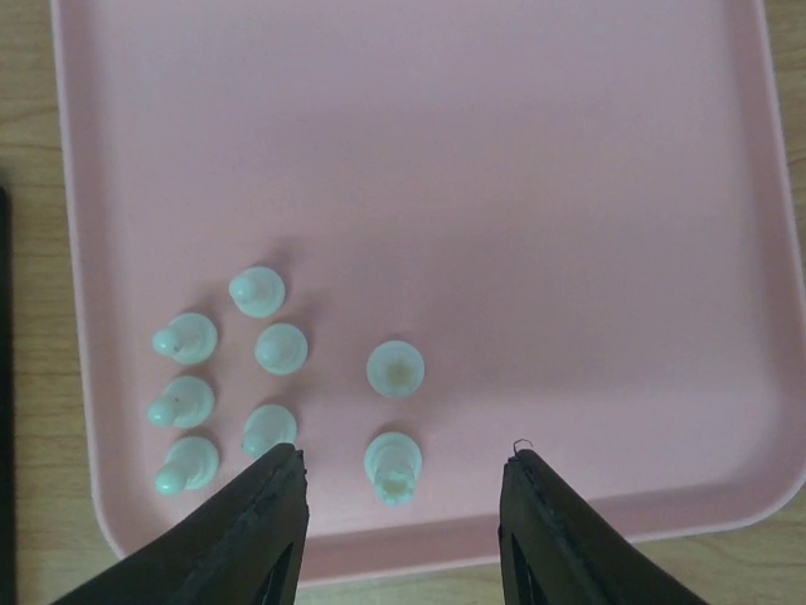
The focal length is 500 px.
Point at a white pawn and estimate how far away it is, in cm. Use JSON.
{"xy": [192, 460], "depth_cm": 14.4}
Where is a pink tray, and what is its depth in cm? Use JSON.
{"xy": [538, 189], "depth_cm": 16.1}
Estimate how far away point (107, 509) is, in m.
0.143
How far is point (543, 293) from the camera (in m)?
0.160
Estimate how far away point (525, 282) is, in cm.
16.0
